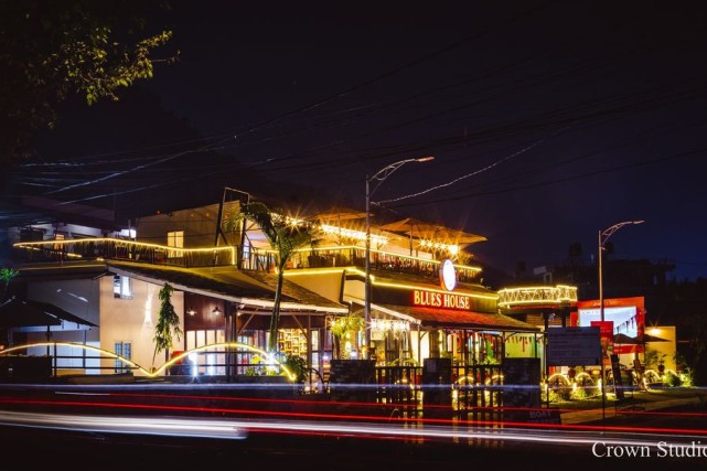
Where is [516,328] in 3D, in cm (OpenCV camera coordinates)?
(838, 476, 4233)

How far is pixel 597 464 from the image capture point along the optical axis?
13330 millimetres

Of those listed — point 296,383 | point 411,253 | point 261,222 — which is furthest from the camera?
point 411,253

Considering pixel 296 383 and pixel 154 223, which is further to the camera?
pixel 154 223

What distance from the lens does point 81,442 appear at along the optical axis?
17134mm

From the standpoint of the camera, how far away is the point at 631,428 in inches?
677

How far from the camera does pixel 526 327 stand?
4424 cm

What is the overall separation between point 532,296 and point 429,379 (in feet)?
92.3

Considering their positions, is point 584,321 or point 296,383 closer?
point 296,383

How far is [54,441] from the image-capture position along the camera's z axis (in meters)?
17.4

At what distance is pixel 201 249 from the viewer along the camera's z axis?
35216 millimetres

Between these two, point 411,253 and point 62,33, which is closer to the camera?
point 62,33

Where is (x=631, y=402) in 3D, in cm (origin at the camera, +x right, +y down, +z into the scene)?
(957, 574, 2842)

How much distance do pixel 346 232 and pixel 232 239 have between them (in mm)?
5312

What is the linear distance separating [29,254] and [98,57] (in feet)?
64.9

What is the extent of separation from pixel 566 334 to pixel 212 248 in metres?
19.4

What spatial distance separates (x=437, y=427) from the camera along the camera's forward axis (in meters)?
16.4

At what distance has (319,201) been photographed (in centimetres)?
4127

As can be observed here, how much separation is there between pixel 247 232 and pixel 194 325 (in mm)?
6197

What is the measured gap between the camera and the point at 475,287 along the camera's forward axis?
46.5m

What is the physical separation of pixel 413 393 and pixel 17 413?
387 inches

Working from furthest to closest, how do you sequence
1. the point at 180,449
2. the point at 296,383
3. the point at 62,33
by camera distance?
the point at 296,383
the point at 180,449
the point at 62,33

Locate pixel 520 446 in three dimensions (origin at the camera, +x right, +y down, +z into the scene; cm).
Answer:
(295, 373, 1462)
